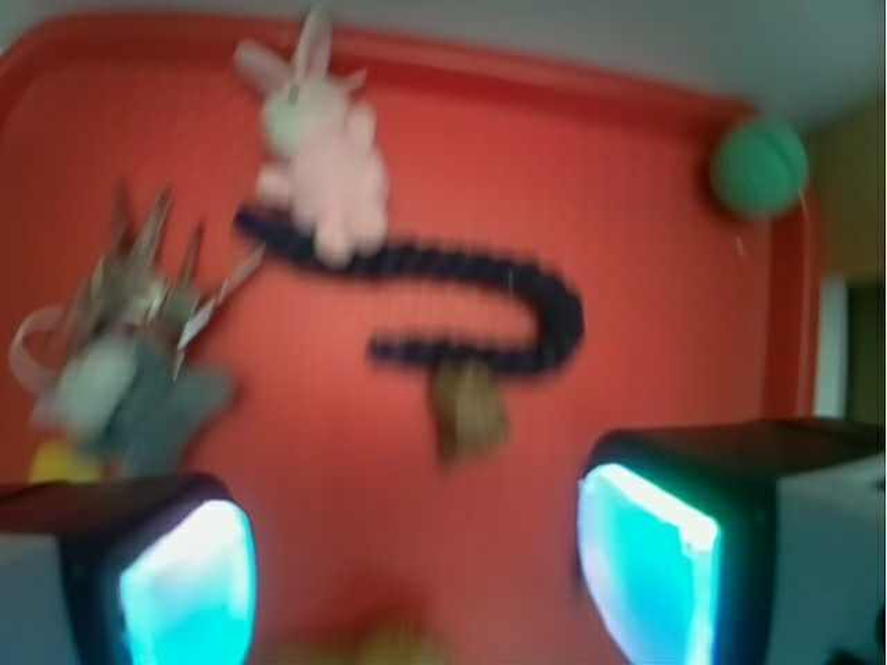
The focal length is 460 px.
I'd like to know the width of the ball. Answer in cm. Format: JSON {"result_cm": 4.2}
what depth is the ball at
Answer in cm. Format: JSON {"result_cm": 18.1}
